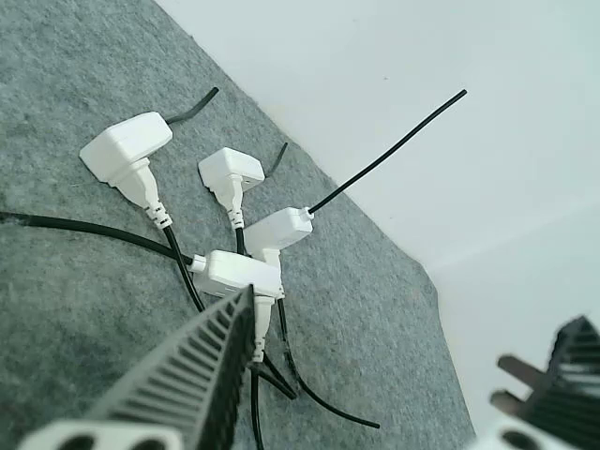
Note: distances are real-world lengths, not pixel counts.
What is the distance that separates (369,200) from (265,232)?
31.0cm

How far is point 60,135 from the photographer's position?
22.4cm

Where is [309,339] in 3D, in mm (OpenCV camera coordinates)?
(8, 86, 321)

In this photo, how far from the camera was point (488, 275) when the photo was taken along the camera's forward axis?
2.226ft

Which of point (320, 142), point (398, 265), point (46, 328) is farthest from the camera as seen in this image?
point (398, 265)

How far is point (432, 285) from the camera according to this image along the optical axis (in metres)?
0.68

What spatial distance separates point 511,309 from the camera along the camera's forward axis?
627 mm

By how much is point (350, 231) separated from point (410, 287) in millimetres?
144

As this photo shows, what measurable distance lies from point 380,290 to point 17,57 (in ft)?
1.28

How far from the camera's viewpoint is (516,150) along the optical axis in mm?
555

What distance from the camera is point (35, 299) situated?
0.568 feet

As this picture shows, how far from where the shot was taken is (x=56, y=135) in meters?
0.22

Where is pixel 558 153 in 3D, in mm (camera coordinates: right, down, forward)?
(345, -97, 566)

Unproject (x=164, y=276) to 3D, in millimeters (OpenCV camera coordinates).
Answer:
(-74, 28, 235)

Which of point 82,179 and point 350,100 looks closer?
point 82,179

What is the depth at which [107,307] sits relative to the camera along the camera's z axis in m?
0.20

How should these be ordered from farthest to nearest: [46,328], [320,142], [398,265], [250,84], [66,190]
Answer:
[398,265]
[320,142]
[250,84]
[66,190]
[46,328]

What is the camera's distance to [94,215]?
0.22 m

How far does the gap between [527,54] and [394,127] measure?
0.16 metres

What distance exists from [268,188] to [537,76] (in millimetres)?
337

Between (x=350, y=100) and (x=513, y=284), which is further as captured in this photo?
(x=513, y=284)

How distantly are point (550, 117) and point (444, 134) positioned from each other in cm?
12.9
